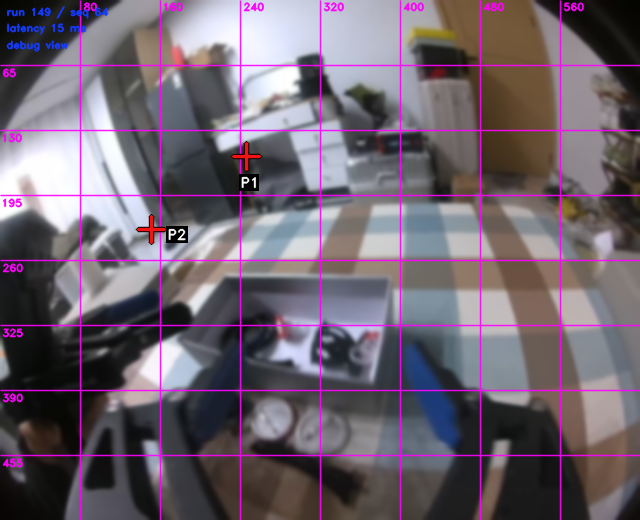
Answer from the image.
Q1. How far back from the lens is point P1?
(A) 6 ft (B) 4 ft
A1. (A)

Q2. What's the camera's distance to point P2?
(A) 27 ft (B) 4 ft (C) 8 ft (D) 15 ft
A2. (C)

